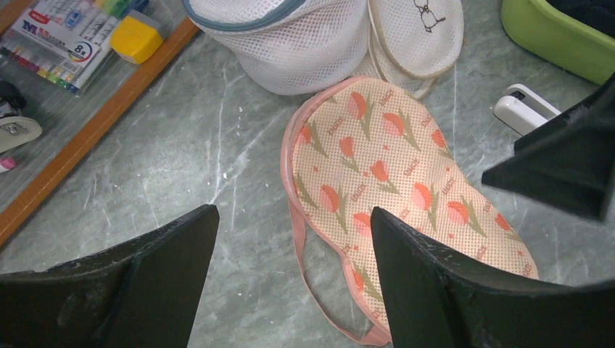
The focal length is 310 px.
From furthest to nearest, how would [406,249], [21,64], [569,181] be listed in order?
[21,64] > [569,181] > [406,249]

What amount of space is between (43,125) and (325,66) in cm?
32.4

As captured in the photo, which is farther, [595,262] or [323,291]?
[595,262]

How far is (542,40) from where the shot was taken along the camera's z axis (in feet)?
1.273

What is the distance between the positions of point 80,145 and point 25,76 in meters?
0.117

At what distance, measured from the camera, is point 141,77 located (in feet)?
1.153

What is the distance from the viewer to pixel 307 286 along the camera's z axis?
333 mm

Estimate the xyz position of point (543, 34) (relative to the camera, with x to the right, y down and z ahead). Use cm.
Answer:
(29.1, -17.4, 37.9)

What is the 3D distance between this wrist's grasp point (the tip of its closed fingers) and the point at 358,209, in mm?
191

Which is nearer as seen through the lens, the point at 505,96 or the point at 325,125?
the point at 325,125

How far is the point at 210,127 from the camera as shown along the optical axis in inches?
14.50

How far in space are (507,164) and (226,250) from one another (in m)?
0.275

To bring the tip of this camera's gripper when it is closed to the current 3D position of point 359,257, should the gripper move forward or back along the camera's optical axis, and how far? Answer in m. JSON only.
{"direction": "forward", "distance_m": 0.170}

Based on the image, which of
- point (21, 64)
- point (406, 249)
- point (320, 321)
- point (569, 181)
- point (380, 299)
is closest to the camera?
point (406, 249)

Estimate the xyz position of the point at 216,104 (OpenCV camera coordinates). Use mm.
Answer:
(-108, -86, 375)

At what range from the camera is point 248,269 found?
33.7 cm

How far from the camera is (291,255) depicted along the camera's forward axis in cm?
34.2

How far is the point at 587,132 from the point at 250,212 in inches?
11.56

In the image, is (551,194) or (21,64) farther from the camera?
(21,64)

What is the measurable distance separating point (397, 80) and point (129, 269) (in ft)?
1.176

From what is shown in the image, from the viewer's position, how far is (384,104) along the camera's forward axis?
33.9 cm

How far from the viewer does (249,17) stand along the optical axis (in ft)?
0.891

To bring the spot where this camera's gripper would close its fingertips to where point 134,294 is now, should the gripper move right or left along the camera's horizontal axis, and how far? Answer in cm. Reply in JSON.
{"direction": "left", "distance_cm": 3.7}

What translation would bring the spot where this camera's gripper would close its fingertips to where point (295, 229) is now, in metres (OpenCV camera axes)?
(-0.006, 0.041, 0.196)

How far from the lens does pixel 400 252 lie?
103 millimetres

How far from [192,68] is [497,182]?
350mm

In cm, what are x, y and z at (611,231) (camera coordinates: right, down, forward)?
(37.0, 6.8, 37.7)
